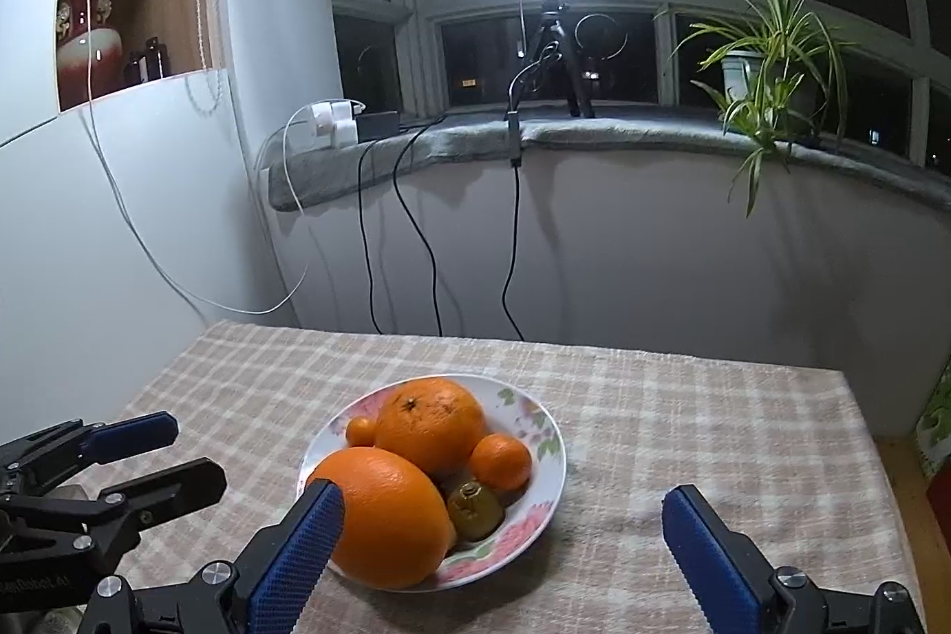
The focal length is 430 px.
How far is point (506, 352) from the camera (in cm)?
40.8
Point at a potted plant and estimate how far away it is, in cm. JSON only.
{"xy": [765, 66], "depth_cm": 28.2}
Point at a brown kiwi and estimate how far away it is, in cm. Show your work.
Pixel: (475, 510)
Endpoints: (457, 486), (489, 534)
Apparent size = √((489 − 457)² + (534 − 486)²) = 58 px
Physical size ≈ 3.4 cm
Depth = focal length × physical size ÷ apparent size = 430 × 3.4 ÷ 58 = 25.2 cm
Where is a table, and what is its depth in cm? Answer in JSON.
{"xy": [635, 624], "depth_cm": 19.0}
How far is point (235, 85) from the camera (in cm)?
46.9
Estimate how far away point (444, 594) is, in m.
0.22
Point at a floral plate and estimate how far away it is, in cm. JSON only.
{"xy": [538, 478], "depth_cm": 25.5}
